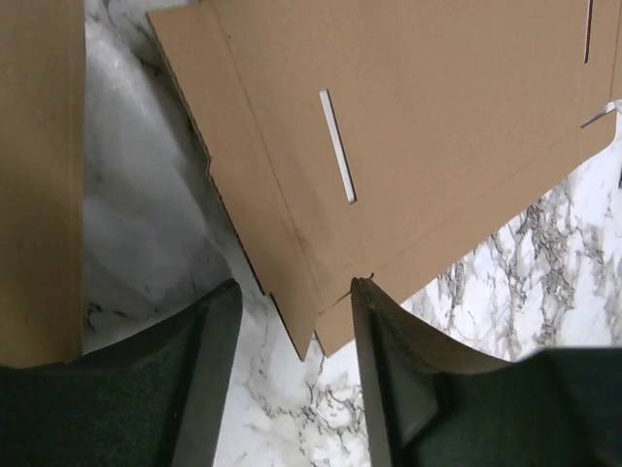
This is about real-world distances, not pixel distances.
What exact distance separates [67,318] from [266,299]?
2.93 inches

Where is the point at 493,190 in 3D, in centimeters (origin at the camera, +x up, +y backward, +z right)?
(2.9, -23.0, 10.8)

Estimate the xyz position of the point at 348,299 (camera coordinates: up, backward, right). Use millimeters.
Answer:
(-30, -189, 17)

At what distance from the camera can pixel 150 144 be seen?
120 millimetres

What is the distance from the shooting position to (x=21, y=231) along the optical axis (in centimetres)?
9.4

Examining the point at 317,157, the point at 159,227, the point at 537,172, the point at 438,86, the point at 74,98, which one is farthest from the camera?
the point at 537,172

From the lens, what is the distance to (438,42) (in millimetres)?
172

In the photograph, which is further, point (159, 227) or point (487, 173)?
point (487, 173)

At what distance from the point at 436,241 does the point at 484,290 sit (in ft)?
0.243

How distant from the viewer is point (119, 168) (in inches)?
4.63

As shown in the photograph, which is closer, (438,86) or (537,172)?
(438,86)

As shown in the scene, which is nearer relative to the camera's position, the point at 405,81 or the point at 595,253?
the point at 405,81

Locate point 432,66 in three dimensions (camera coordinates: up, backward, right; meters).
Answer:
(0.079, -0.174, 0.054)

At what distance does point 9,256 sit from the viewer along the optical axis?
9.2 centimetres

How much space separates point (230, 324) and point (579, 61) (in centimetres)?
26.8

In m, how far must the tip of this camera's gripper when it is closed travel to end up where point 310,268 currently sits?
0.023

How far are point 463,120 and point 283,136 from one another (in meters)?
0.105

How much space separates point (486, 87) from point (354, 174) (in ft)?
0.309

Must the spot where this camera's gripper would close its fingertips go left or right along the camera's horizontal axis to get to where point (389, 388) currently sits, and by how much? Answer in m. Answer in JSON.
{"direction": "right", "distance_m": 0.023}

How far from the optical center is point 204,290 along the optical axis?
0.478 ft

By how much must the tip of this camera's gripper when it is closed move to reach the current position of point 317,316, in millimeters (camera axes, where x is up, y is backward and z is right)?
(-19, -33, 8)

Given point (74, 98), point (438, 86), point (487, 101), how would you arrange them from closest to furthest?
point (74, 98), point (438, 86), point (487, 101)

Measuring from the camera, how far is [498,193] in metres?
0.234

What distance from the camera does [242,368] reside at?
0.167m

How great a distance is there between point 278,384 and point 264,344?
0.085 ft

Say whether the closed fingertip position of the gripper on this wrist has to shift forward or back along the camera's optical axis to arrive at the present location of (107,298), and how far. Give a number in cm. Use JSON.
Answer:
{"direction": "back", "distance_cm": 2.2}

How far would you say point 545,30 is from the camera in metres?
0.212
